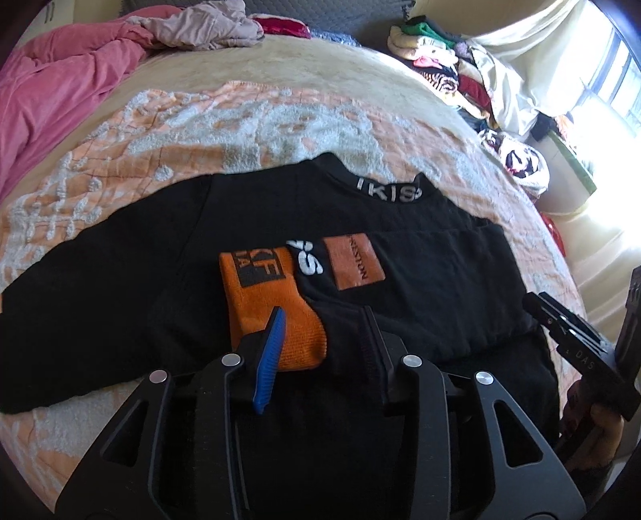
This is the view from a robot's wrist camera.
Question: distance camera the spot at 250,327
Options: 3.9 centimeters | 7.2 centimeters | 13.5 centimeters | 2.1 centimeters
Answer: 13.5 centimeters

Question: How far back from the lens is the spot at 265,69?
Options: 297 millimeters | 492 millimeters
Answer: 492 millimeters

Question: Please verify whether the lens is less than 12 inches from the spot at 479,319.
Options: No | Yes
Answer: Yes

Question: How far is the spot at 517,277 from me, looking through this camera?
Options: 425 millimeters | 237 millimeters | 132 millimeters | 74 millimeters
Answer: 237 millimeters

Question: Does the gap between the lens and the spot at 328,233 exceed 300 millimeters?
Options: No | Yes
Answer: No

